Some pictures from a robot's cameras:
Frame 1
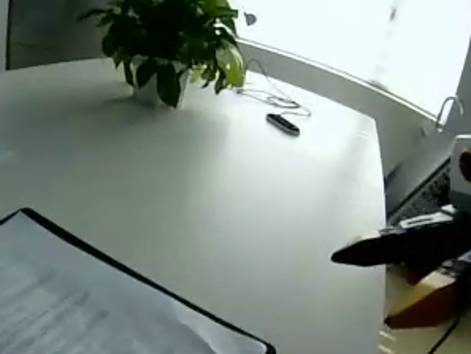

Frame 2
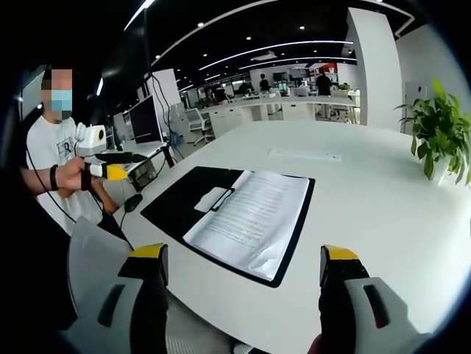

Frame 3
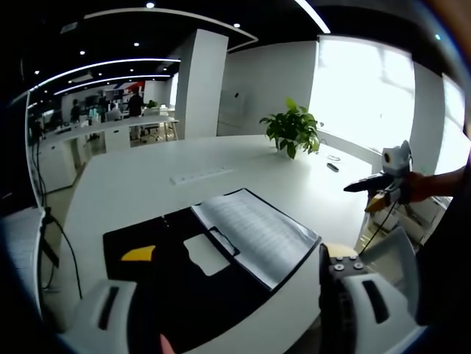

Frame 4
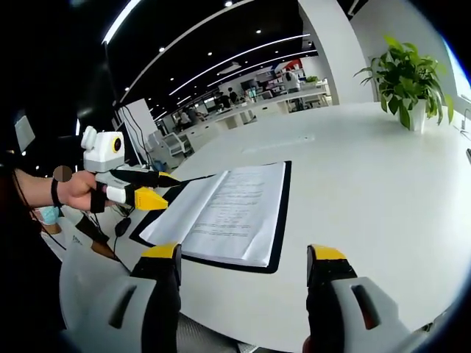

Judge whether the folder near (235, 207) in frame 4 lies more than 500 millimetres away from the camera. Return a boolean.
False
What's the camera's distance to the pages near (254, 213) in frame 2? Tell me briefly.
Estimated at 343 millimetres.
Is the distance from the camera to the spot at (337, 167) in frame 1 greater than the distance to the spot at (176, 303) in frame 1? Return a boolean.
True
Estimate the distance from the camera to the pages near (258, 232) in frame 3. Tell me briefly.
Close to 357 millimetres.
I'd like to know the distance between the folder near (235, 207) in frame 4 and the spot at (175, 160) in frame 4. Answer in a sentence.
I get 3526 millimetres.
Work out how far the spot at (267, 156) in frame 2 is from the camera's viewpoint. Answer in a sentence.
It's 606 millimetres away.
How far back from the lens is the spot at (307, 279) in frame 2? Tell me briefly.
Roughly 199 millimetres.
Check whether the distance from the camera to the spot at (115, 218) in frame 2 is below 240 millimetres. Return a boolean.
False
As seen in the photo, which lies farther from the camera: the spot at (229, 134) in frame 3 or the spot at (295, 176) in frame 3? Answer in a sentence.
The spot at (229, 134) in frame 3 sits farther back.
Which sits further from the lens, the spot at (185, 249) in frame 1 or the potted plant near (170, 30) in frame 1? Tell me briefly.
Farther: the potted plant near (170, 30) in frame 1
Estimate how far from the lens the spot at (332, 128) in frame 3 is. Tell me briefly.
2063 millimetres or so.
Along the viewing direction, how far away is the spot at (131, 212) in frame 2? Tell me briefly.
461 millimetres.
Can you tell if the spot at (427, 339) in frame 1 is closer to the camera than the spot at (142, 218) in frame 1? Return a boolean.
False
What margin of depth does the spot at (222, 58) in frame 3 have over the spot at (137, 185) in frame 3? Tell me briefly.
By about 1929 millimetres.
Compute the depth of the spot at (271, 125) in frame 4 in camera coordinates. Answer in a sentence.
I'd estimate 843 millimetres.
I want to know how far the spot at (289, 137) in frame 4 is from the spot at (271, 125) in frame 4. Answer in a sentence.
It comes to 291 millimetres.
